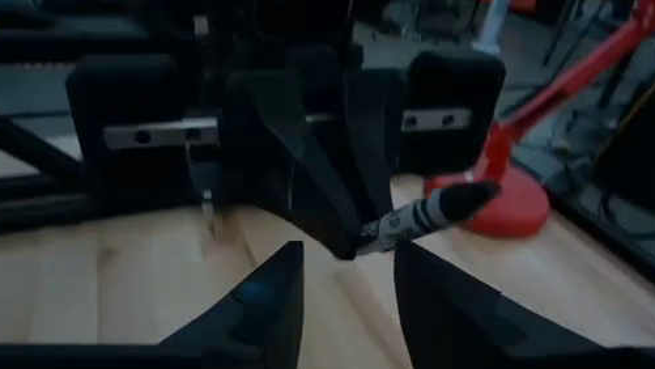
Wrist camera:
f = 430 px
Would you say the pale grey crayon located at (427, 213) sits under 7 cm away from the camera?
No.

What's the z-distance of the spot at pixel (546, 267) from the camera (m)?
0.455 m.

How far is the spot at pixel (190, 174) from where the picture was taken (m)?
0.196 m.

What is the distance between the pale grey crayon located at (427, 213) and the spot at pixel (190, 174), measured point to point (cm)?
13.3 cm.

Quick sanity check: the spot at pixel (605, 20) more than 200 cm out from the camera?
Yes.

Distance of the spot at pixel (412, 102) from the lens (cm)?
21.5 cm.

